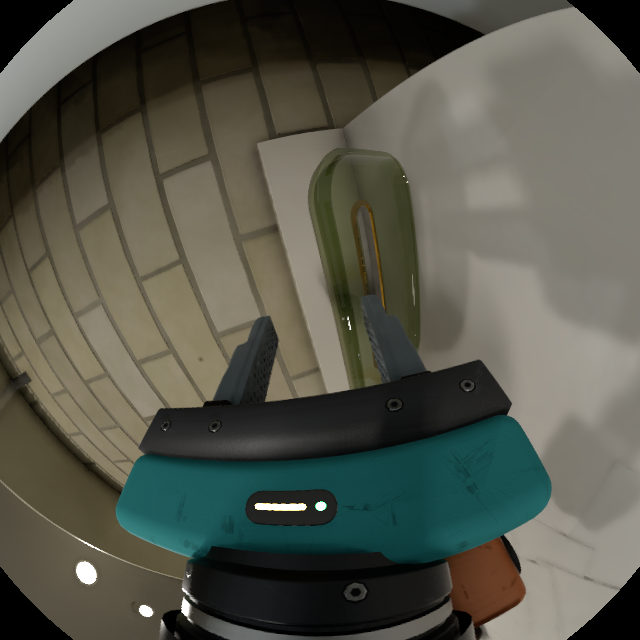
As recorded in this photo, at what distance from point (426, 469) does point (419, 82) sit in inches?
7.34

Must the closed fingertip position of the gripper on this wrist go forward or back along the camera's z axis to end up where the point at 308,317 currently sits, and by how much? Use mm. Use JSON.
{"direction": "forward", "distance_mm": 143}

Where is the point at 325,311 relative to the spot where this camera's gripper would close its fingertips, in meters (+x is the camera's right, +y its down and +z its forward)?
(0.008, -0.010, 0.145)

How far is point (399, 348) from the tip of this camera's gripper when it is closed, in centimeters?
6.9

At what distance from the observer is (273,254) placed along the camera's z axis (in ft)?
0.889

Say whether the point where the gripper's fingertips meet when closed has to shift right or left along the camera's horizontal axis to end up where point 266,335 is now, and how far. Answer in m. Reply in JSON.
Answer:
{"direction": "left", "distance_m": 0.029}

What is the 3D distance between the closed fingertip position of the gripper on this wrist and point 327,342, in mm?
168

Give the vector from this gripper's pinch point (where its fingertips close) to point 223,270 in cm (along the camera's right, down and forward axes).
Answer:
(-11.1, -5.7, 11.1)

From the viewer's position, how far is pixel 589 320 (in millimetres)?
56

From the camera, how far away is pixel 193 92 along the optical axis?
0.161 m

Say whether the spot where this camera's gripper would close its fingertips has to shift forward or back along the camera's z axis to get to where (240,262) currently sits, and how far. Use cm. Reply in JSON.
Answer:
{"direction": "forward", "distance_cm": 11.2}

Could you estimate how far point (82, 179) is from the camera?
0.159m

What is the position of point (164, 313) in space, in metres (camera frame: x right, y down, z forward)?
(-0.196, -0.008, 0.263)

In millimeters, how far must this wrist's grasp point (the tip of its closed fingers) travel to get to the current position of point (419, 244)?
102

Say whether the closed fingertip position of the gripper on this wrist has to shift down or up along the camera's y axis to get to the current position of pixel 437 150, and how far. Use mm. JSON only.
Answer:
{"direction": "up", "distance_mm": 103}

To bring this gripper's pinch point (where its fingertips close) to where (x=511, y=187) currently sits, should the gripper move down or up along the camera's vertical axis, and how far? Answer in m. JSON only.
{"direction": "up", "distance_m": 0.062}

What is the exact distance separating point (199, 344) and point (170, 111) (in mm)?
296

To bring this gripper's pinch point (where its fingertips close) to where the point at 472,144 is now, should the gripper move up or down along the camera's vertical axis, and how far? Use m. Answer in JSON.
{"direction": "up", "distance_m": 0.091}

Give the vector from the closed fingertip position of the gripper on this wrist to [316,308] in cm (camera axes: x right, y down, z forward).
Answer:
(-0.3, -1.4, 14.0)

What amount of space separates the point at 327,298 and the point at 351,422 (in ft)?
0.791
